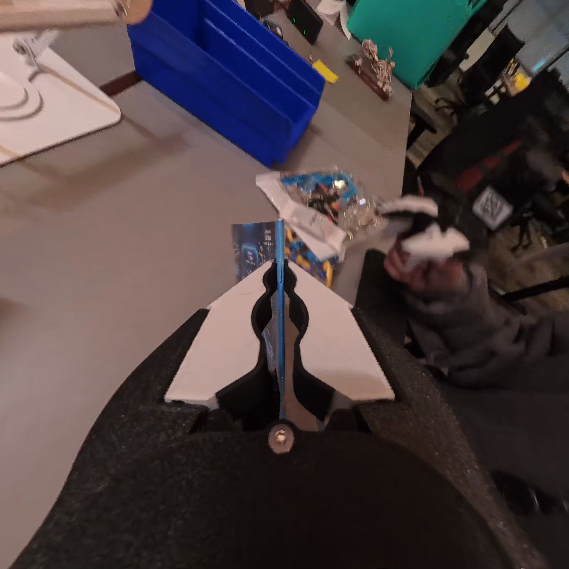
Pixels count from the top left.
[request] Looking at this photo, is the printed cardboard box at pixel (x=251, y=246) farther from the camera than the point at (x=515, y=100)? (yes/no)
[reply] No
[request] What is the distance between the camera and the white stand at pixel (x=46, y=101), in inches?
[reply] That's 12.2in.
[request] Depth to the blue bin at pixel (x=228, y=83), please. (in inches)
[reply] The depth is 14.0in.
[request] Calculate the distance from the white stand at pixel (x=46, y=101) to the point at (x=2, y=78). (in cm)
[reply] About 4.1cm, straight-line.
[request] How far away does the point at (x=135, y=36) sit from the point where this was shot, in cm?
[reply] I'd say 35.1cm.
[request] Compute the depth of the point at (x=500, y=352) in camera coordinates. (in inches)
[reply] Somewhere near 14.7in.
